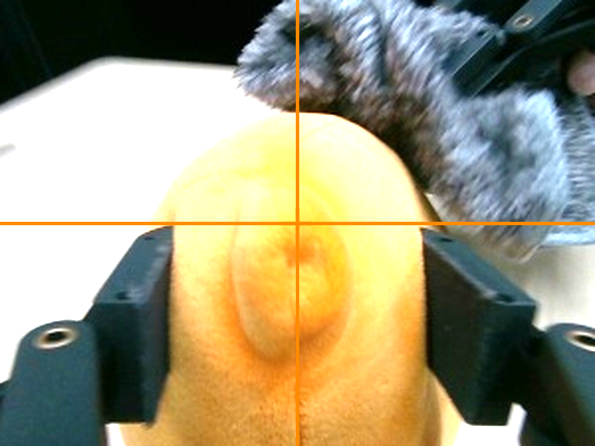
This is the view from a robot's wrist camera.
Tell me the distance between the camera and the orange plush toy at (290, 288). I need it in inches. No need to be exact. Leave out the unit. 3
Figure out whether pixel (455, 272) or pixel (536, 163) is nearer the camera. pixel (455, 272)
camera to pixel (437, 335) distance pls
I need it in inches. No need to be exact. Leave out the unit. 3
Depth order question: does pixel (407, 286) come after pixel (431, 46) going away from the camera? No.
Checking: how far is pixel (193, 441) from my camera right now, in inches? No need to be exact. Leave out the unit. 3
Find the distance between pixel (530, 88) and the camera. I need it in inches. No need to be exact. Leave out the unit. 6
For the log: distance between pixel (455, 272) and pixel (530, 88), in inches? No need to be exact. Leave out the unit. 4
